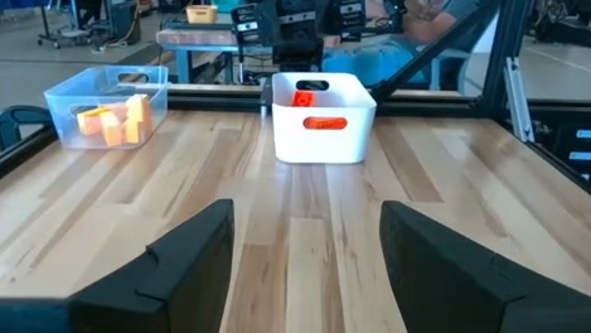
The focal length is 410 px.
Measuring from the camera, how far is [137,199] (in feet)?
1.530

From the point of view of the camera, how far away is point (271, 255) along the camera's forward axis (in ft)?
1.270

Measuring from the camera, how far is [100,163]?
0.547m

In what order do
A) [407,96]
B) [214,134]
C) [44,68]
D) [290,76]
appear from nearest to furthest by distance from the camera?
[214,134]
[290,76]
[407,96]
[44,68]

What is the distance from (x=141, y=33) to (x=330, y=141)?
174.57 inches

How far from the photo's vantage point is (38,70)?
12.637ft

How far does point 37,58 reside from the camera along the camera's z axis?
4.157 m

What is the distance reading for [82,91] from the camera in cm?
64.7

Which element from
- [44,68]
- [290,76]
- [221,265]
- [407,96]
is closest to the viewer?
[221,265]

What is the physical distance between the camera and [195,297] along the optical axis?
6.8 centimetres

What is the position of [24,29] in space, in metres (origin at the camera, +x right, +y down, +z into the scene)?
(-3.565, -1.795, 5.096)

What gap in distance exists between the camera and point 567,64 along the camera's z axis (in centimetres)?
401.3

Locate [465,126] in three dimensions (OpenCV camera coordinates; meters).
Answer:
(0.296, -0.070, 0.723)

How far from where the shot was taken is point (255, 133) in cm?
66.4

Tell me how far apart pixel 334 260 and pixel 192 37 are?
158.1cm

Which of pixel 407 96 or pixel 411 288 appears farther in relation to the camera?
pixel 407 96

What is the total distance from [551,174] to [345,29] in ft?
1.116

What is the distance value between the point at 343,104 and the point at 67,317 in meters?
0.694

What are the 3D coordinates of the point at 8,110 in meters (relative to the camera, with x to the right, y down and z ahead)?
(-0.443, -0.086, 0.602)

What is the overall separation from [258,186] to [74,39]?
485.8 centimetres

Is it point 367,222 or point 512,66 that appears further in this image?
point 512,66

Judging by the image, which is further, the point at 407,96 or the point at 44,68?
the point at 44,68

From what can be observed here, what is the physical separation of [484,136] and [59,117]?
0.655m
